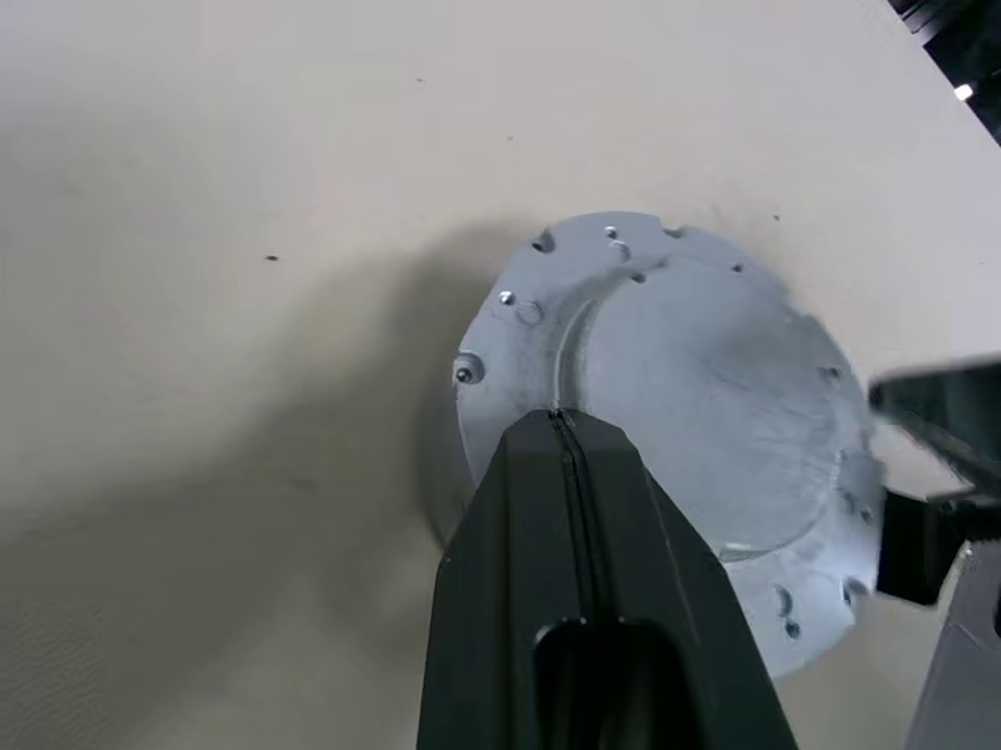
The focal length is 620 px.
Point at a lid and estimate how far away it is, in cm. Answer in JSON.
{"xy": [688, 424], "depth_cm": 11.3}
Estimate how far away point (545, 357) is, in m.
0.110
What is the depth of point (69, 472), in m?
0.092
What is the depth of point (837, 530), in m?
0.120
